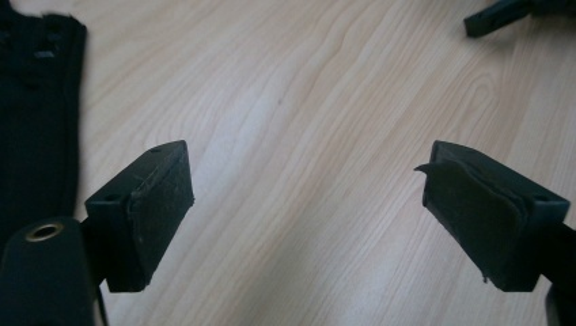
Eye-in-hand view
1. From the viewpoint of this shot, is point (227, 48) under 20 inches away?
Yes
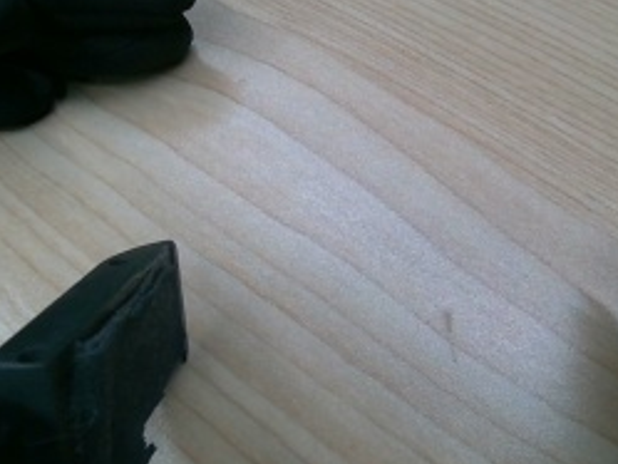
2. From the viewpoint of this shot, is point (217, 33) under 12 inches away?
Yes
